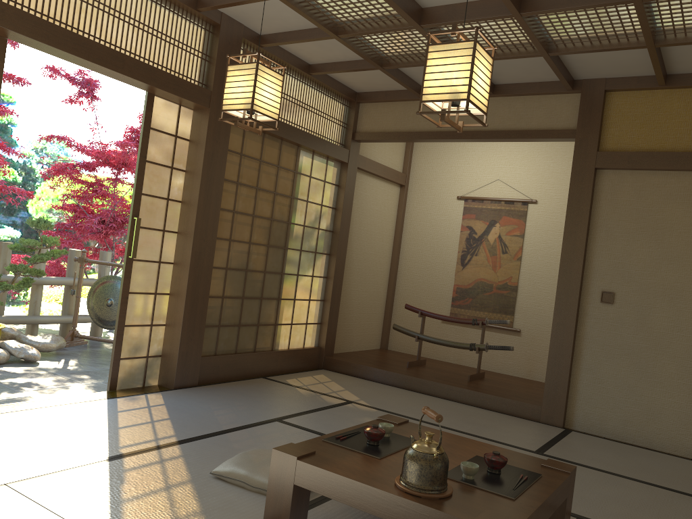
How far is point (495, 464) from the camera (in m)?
2.50
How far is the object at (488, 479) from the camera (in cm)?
250.4
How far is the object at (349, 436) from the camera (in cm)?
279.9
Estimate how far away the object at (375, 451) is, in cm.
278.2
